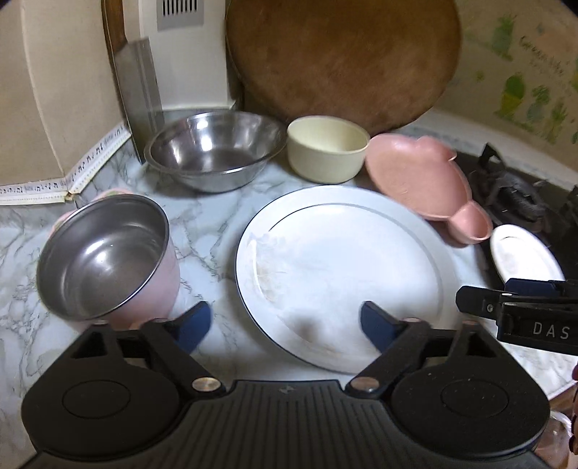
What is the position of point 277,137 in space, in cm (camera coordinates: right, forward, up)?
(-1.1, 34.4, 13.8)

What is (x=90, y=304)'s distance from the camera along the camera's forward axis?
0.587ft

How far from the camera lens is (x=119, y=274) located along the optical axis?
208 mm

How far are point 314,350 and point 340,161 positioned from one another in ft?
0.742

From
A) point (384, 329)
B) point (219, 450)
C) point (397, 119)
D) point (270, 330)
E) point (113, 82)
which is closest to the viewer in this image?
point (219, 450)

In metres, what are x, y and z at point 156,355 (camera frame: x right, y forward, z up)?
(-0.040, 0.072, -0.036)

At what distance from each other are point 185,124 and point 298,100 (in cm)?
18.5

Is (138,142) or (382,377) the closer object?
(382,377)

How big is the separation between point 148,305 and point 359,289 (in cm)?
17.3

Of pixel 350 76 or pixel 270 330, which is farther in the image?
pixel 350 76

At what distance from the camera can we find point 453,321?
0.202 meters

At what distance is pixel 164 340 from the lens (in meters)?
0.079

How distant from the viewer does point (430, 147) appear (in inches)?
16.07

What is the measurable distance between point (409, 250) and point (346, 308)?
100mm

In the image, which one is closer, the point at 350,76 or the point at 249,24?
the point at 249,24

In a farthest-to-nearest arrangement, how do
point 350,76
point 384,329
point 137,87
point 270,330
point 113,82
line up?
point 350,76 > point 137,87 > point 113,82 > point 270,330 > point 384,329

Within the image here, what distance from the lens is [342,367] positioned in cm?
16.5

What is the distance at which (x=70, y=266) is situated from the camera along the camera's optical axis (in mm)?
180

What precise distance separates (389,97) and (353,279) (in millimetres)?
337

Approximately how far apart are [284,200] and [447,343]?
0.217 meters

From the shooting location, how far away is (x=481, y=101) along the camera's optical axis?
0.462 meters

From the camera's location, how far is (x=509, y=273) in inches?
9.57

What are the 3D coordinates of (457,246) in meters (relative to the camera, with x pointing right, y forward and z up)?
(0.214, 0.290, -0.008)
